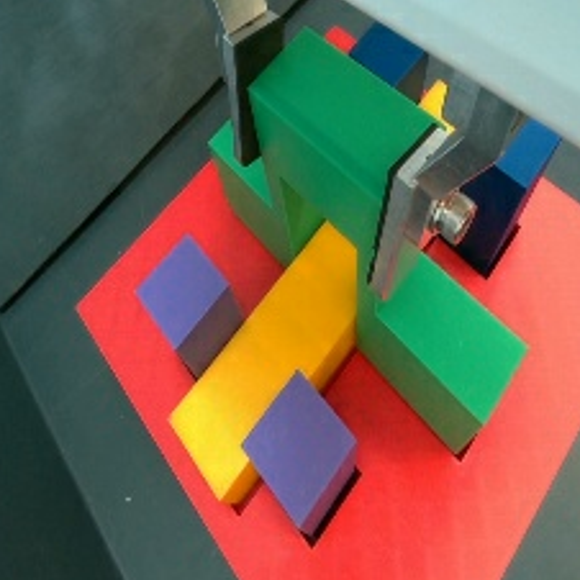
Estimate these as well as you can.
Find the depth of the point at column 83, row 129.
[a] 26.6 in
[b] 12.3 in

[b] 12.3 in

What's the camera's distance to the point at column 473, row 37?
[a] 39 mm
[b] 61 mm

[b] 61 mm

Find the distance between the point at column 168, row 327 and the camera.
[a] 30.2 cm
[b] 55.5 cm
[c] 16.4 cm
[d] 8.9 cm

[c] 16.4 cm

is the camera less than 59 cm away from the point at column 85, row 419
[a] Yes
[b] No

[a] Yes

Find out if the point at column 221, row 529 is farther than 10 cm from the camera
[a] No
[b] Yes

[b] Yes

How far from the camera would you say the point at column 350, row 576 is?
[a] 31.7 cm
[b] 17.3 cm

[b] 17.3 cm

